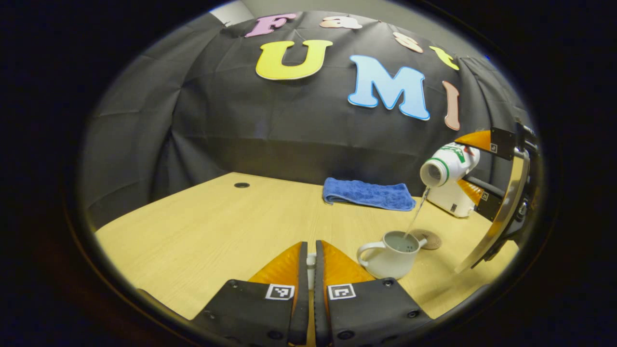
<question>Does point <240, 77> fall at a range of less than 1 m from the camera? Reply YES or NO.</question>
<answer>YES</answer>
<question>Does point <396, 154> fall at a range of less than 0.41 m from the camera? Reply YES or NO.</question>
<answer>NO</answer>
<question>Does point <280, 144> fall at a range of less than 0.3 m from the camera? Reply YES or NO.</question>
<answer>NO</answer>
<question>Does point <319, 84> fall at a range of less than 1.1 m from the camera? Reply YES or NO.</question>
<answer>YES</answer>
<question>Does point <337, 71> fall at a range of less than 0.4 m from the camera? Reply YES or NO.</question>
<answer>NO</answer>
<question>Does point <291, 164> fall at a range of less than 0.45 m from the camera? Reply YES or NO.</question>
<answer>NO</answer>
